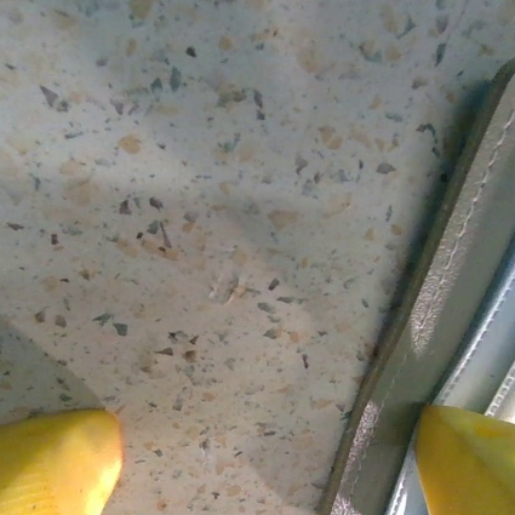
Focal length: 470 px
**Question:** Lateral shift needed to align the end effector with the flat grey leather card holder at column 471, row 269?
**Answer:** 0.036m to the right

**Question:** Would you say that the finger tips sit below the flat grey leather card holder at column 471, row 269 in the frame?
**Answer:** yes

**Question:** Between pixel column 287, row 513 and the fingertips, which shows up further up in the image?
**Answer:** the fingertips

